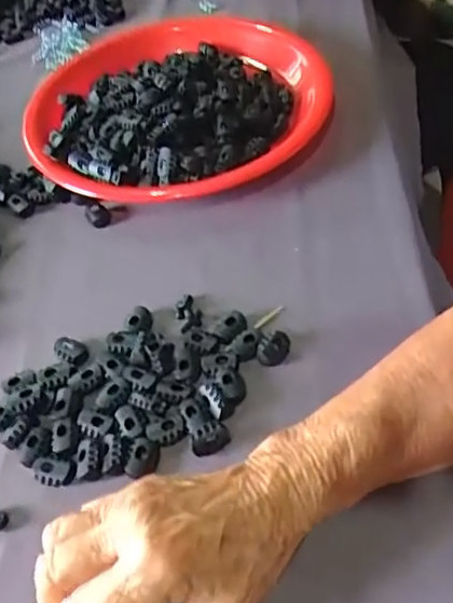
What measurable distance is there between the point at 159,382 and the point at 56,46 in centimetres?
42.9

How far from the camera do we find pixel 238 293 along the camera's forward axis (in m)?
0.428

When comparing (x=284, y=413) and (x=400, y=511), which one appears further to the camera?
(x=284, y=413)

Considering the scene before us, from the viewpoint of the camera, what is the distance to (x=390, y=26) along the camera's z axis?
70.9 centimetres

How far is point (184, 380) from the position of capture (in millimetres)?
372

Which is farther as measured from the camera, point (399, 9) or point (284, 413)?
point (399, 9)

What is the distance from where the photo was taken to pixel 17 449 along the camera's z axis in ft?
1.171

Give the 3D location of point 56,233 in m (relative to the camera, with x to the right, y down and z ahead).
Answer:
(-0.129, -0.051, 0.474)

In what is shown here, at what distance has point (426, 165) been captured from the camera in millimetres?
814

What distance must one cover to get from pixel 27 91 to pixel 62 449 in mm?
413

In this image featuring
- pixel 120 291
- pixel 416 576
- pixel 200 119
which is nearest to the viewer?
pixel 416 576

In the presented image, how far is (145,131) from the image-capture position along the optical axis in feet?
1.568

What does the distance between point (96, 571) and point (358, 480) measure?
125 mm

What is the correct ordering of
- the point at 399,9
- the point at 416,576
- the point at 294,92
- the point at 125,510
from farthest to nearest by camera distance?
the point at 399,9
the point at 294,92
the point at 416,576
the point at 125,510

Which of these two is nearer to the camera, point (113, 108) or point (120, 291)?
point (120, 291)

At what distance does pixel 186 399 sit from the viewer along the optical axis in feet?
1.187

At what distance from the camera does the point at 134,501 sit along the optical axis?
27.6cm

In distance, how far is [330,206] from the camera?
1.490 feet

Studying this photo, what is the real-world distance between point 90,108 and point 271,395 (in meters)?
0.306

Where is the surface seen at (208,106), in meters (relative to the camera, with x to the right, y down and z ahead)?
(-0.014, -0.152, 0.490)

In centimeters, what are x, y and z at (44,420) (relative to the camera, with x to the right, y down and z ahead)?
(-10.8, 7.0, 36.8)

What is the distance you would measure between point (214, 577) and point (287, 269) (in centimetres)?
22.8

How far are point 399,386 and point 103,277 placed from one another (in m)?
0.225
